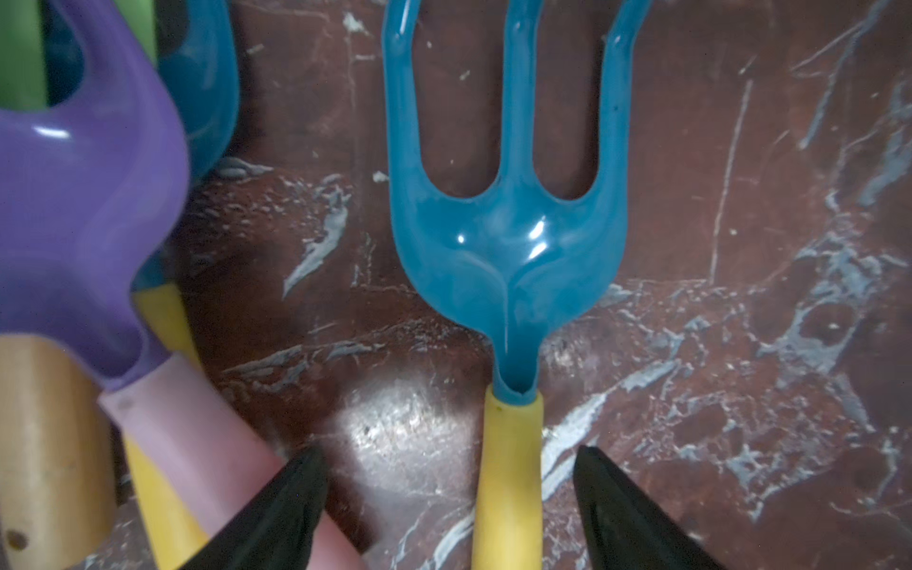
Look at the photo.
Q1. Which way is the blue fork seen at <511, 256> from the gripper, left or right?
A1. Right, judging by the image.

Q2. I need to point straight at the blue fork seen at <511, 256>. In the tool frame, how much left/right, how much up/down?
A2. Go 1.7 cm right and 5.3 cm up.

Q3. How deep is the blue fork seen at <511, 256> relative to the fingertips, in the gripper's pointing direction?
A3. Still 2.2 cm.

